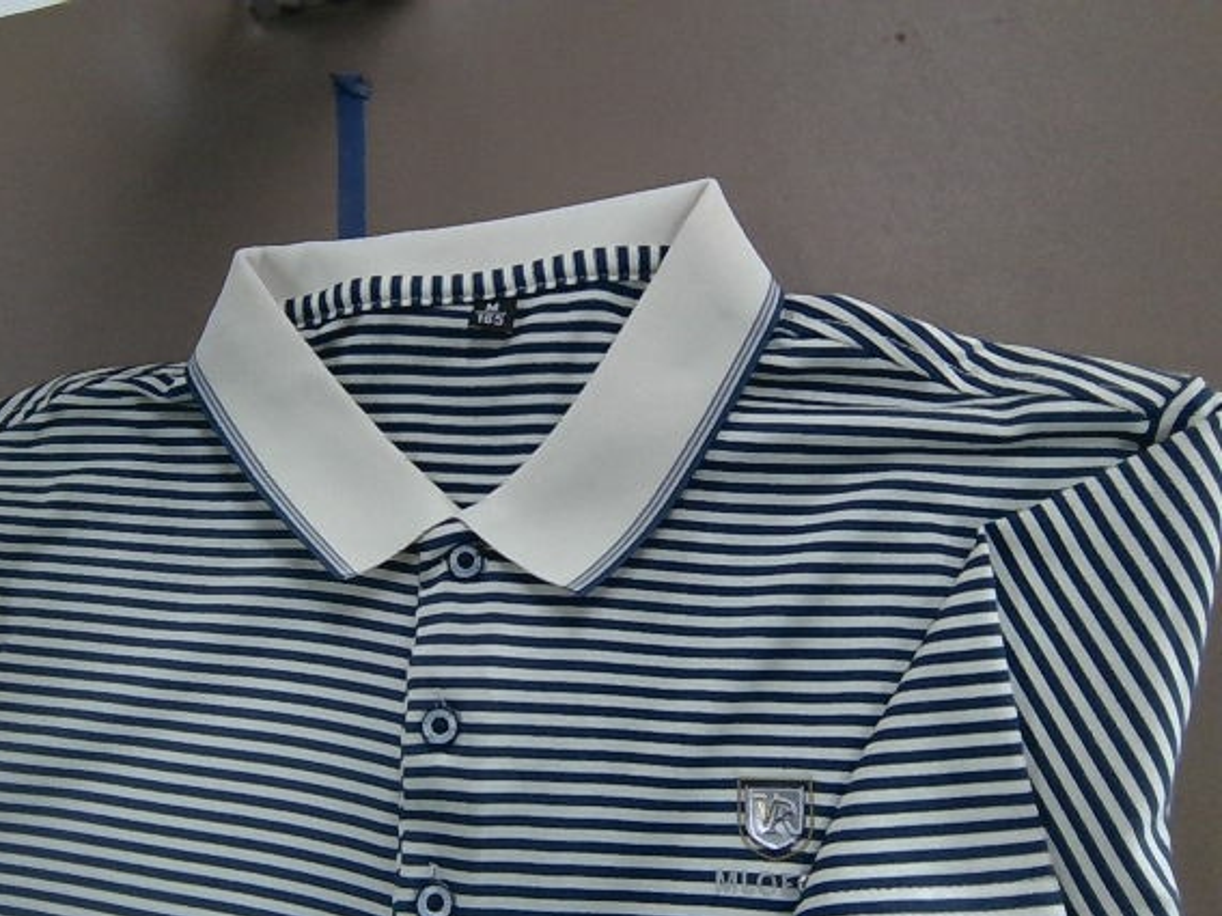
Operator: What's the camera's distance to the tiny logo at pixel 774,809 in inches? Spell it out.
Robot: Eleven inches
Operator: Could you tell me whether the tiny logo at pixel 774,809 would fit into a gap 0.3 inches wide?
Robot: No
